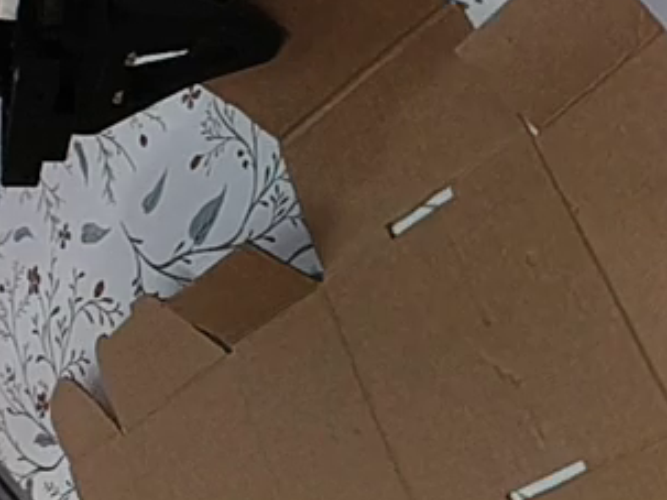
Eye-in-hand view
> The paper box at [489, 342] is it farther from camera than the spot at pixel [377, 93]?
no
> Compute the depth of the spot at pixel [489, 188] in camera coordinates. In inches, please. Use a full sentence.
The spot at pixel [489, 188] sits 9.9in from the camera.
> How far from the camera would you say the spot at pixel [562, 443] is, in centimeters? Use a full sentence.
The estimated depth of the spot at pixel [562, 443] from the camera is 22.3cm.
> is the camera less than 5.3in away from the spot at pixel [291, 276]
no
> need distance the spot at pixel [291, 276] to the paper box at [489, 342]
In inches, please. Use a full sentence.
A straight line from the spot at pixel [291, 276] to the paper box at [489, 342] would be 3.6in long.
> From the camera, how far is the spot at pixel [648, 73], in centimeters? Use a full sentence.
The range from the camera to the spot at pixel [648, 73] is 21.2cm.
